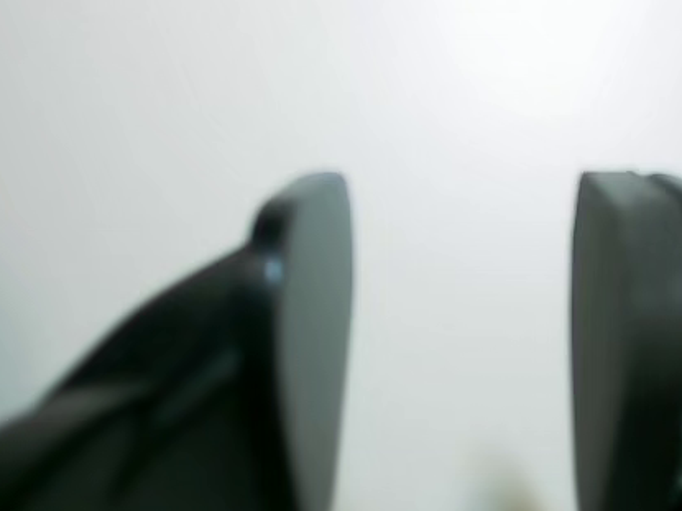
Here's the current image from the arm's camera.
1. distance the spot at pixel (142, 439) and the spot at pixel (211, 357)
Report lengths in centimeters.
1.2 centimeters
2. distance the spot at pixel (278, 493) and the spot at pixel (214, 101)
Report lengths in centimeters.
11.1 centimeters
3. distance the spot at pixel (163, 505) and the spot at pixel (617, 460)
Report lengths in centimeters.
4.4 centimeters
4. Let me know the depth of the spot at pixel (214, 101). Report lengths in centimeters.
19.0 centimeters
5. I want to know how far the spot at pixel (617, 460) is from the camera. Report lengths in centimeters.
8.8 centimeters
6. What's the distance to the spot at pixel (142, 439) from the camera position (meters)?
0.076 meters
